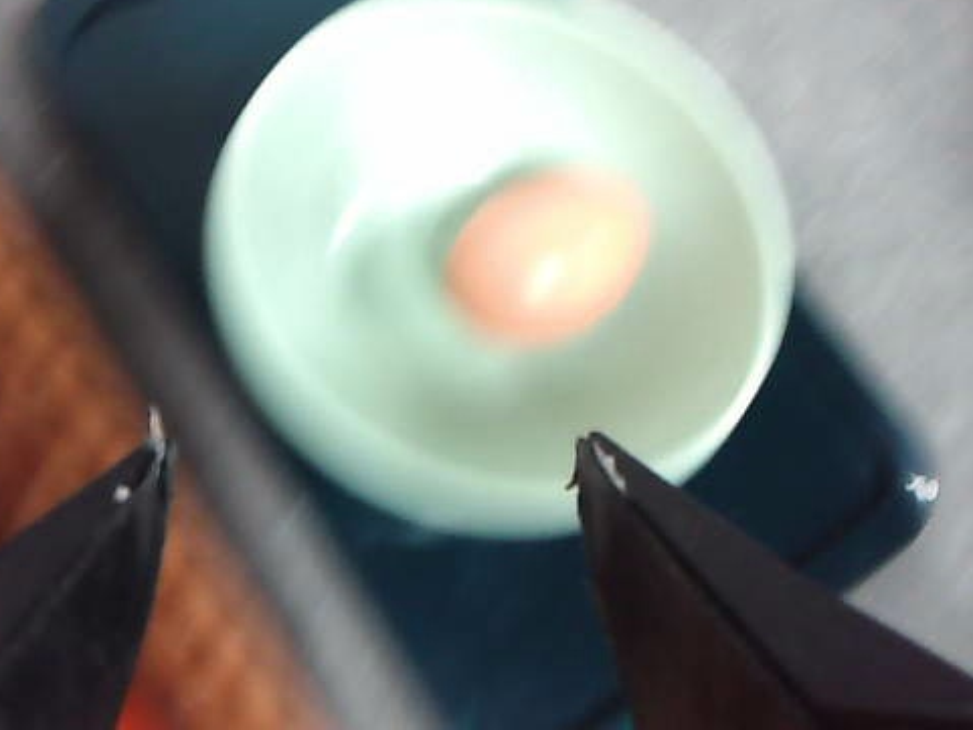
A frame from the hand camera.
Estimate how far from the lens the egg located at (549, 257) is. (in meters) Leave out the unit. 0.263
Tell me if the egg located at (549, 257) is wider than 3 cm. yes
